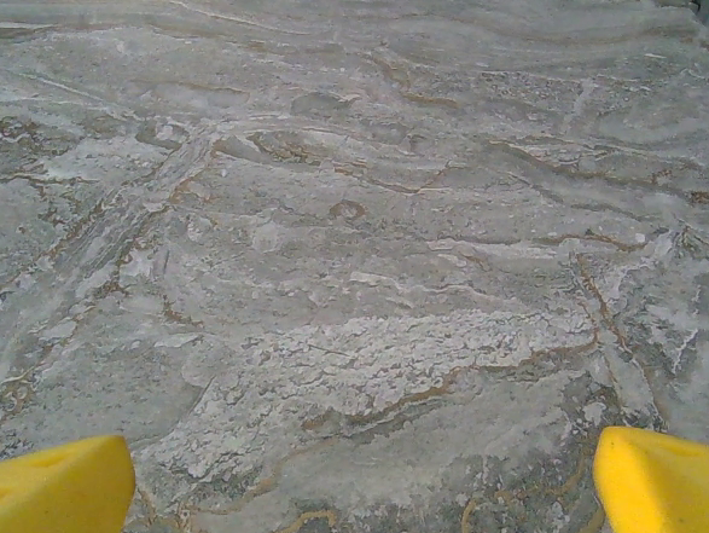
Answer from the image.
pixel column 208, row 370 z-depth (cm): 16.0
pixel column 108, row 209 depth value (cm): 20.4
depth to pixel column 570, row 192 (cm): 21.3
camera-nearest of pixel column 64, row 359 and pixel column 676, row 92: pixel column 64, row 359
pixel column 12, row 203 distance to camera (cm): 20.6
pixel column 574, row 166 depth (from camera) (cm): 22.4
